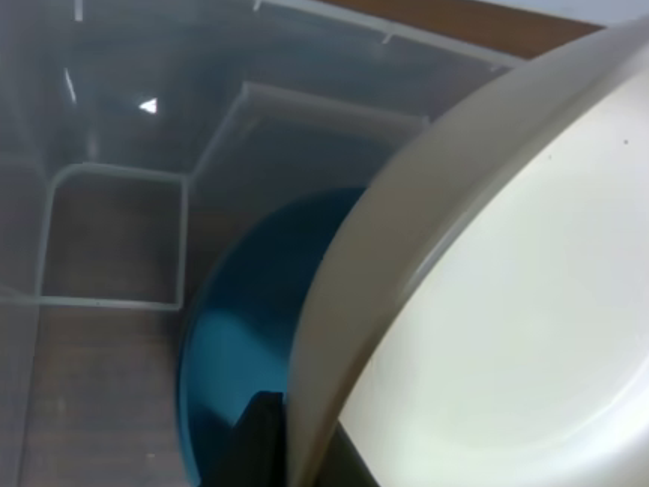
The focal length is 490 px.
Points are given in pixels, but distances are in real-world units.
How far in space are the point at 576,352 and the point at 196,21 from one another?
0.514 feet

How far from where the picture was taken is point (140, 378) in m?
0.235

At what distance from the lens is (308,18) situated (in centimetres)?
16.4

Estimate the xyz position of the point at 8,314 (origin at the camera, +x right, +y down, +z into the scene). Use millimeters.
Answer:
(-134, 30, 193)

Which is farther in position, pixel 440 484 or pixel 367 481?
pixel 440 484

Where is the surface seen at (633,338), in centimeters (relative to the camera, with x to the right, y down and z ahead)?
(9.2, 2.8, 15.4)

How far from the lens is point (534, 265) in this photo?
0.436 ft

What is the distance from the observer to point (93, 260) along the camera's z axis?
0.236 metres

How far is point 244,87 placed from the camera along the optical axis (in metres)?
0.188

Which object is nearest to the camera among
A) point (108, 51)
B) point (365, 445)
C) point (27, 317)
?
point (365, 445)

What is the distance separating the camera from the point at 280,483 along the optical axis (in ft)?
0.230

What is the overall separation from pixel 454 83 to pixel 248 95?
0.085m

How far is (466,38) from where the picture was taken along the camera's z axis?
41.5cm

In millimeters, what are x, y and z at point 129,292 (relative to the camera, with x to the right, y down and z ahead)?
(-99, 25, 240)

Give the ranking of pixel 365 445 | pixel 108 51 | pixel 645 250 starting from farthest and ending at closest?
pixel 108 51
pixel 645 250
pixel 365 445

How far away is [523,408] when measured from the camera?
150 mm

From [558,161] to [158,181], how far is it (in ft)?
0.664

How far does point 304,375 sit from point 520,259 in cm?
7.4

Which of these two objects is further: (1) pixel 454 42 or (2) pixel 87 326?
(2) pixel 87 326

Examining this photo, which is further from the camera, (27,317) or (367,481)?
(27,317)

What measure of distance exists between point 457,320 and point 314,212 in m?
0.086

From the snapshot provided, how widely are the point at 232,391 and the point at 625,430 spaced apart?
0.415ft

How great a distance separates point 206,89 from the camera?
0.632 feet
